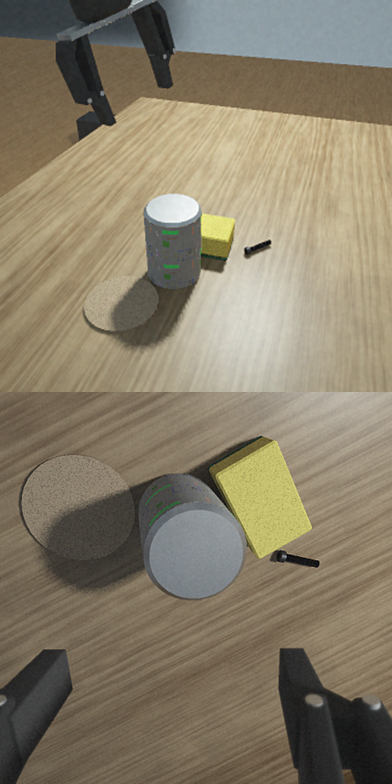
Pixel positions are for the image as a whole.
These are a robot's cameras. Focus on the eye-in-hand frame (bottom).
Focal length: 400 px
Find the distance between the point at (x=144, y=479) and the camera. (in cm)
about 35.7 cm
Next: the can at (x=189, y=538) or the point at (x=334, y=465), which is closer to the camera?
the can at (x=189, y=538)
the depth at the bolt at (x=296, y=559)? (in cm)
about 40.6 cm
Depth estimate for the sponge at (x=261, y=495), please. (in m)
about 0.339 m
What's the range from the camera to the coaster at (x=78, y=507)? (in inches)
about 14.0 in
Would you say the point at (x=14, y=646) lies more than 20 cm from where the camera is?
yep
